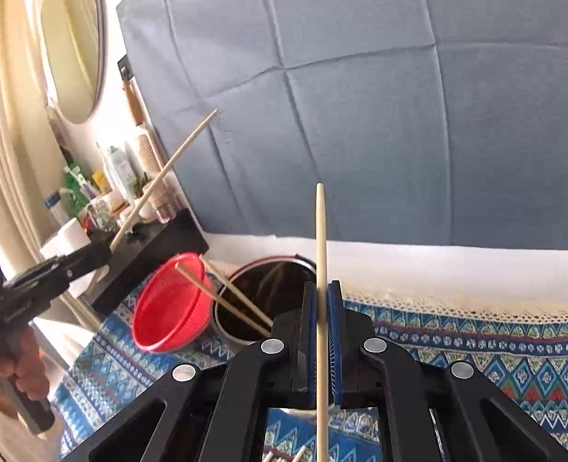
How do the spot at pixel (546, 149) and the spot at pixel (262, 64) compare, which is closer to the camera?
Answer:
Should be the spot at pixel (546, 149).
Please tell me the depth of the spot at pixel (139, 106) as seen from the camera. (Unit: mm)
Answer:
Maybe 566 mm.
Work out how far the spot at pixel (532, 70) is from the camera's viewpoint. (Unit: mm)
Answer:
Maybe 191 mm.
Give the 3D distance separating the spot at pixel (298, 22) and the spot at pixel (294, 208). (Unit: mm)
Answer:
roughly 321 mm
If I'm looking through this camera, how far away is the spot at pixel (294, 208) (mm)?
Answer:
The depth is 523 mm.
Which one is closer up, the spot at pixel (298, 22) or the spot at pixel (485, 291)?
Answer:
The spot at pixel (298, 22), it seems.
